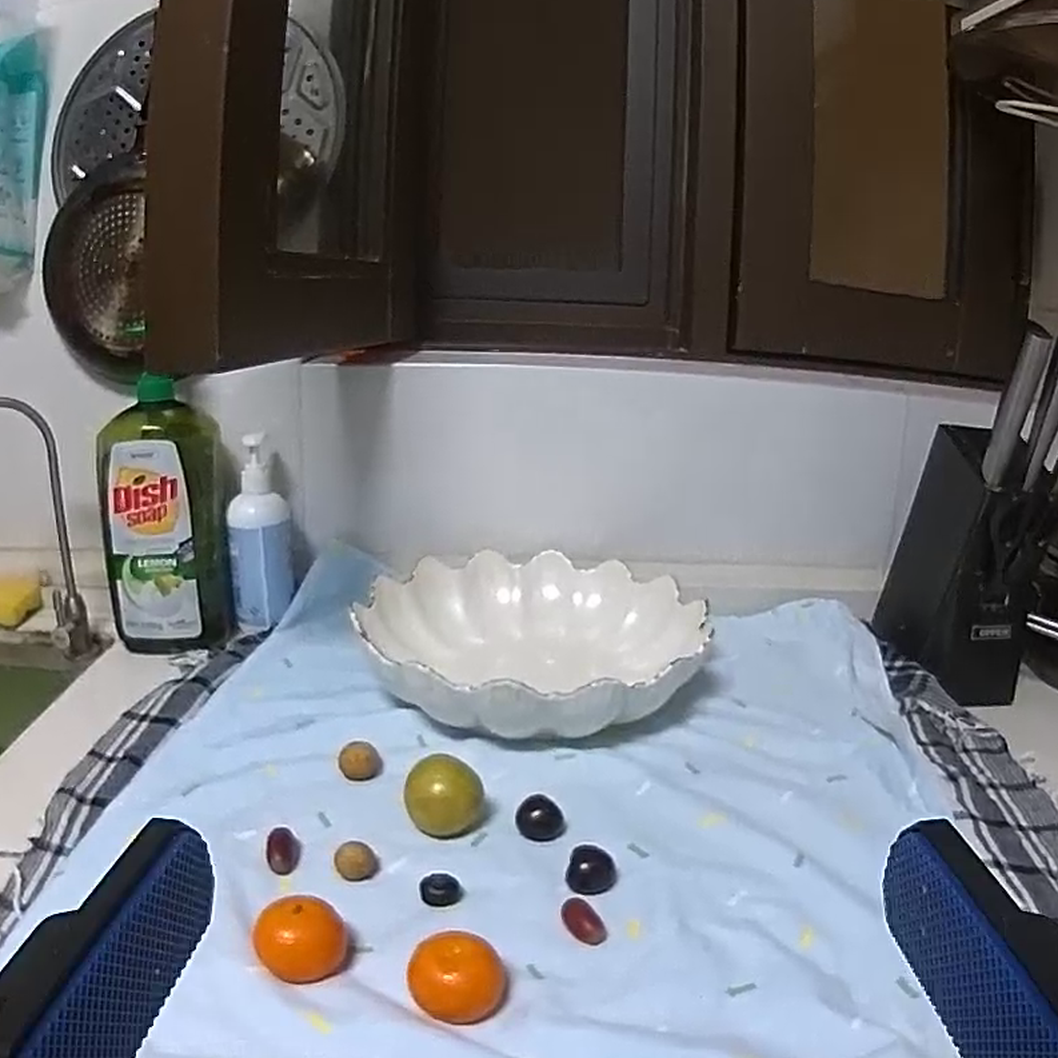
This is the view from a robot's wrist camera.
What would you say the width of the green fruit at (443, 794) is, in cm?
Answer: 4.9
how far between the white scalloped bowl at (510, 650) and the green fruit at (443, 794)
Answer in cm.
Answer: 26.5
